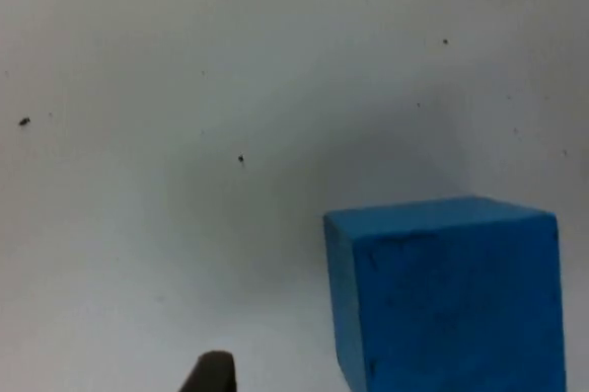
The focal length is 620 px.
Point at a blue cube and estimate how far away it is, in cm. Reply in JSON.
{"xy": [445, 289], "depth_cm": 14.4}
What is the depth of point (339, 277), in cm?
17.0
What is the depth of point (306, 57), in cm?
18.7
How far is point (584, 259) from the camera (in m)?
0.20
